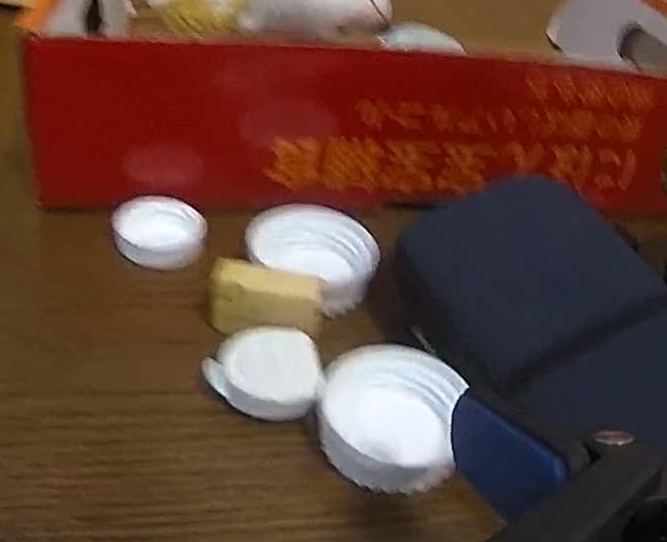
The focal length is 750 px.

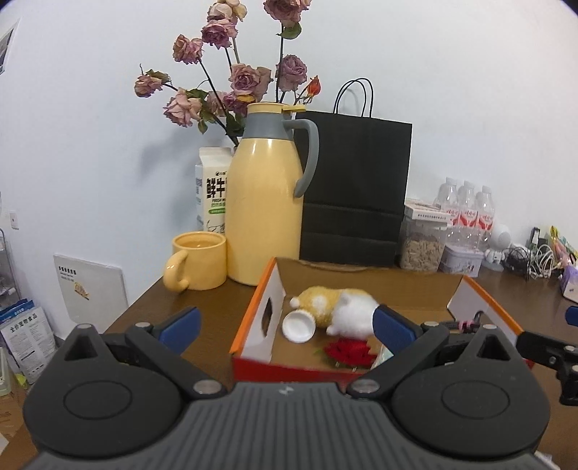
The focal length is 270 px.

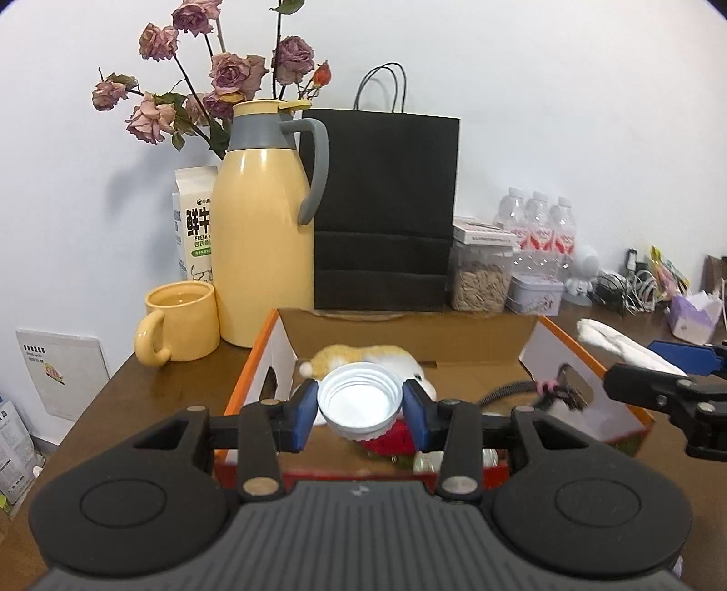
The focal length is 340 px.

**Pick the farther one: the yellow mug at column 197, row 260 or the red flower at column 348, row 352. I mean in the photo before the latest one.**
yellow mug

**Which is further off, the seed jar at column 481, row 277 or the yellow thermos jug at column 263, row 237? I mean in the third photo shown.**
seed jar

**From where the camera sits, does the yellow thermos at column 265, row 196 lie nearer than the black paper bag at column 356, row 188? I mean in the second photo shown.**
Yes.

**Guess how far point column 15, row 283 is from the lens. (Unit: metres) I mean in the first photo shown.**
0.231

